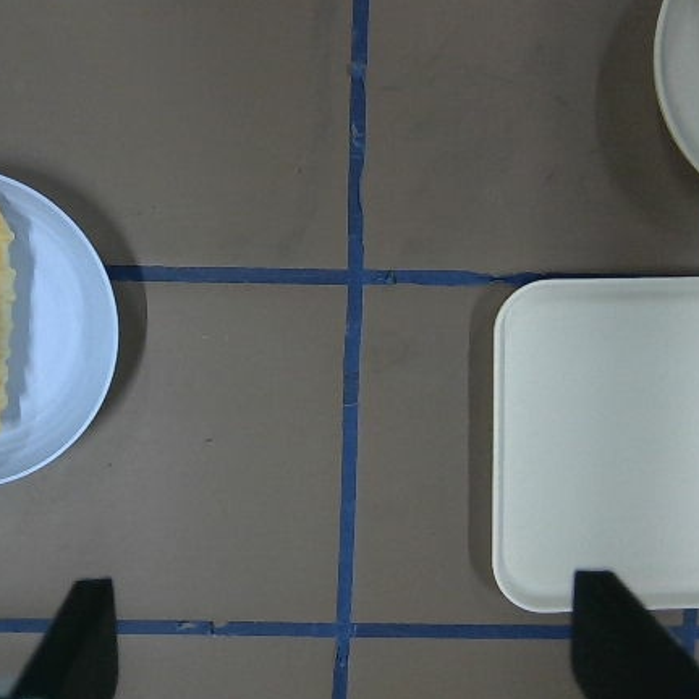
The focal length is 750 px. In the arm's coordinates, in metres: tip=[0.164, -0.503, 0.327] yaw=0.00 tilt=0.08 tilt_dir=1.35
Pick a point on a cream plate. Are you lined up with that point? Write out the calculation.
Cream plate: at (65, 314)
Going straight down, the gripper lands at: (294, 391)
Gap right in the image ≈ -0.148 m
Gap up in the image ≈ 0.053 m
Image right, in the arm's axes = (cos(yaw), sin(yaw)) = (cos(0.00), sin(0.00)) = (1.000, 0.000)
Image up, in the arm's axes = (-sin(yaw), cos(yaw)) = (0.000, 1.000)
Move = gap right × image right + gap up × image up = -0.148 × (1.000, 0.000) + 0.053 × (0.000, 1.000) = (-0.148, 0.053) m
Target = tip + move = (0.164, -0.503) + (-0.148, 0.053) = (0.016, -0.450) m
Distance to move = √((-0.148)² + 0.053²) = 0.157 m
Lined up (within 0.02 m)? 0.157 ≥ 0.02, so no
